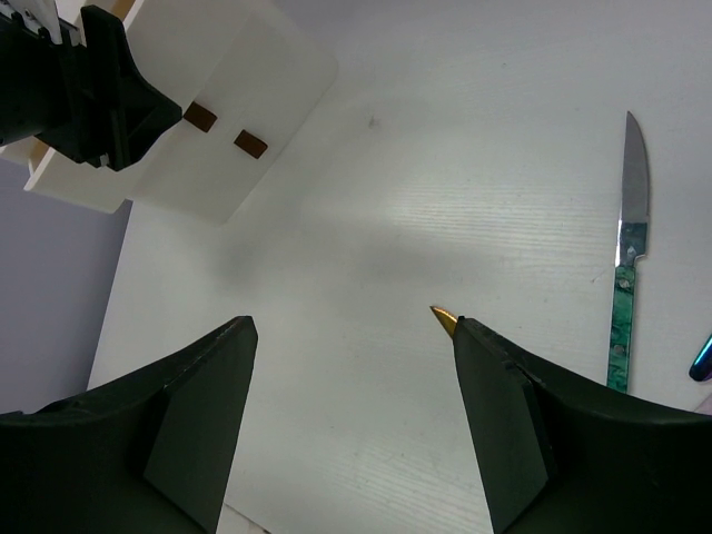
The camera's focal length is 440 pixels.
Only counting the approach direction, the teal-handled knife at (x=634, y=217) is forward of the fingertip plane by 14.9 cm.
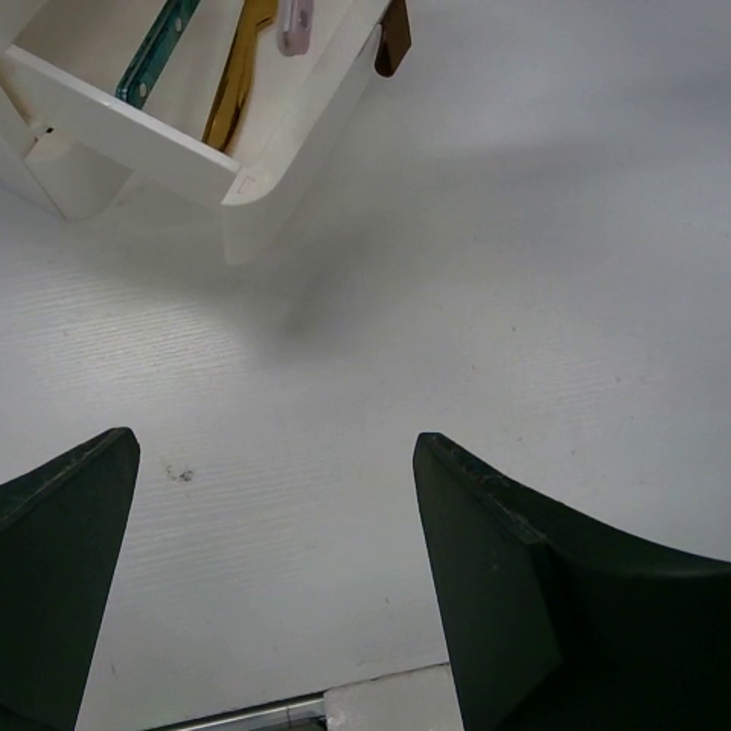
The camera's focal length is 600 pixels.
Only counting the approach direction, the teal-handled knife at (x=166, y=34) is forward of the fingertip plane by 22.7 cm.
